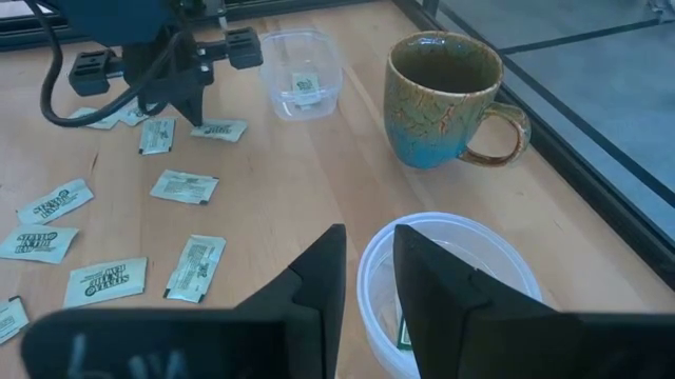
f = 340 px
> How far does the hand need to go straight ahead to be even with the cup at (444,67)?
About 26.6 cm.
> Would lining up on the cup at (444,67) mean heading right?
Yes.
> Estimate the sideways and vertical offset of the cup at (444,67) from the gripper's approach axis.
Right 9.8 cm and up 4.9 cm.
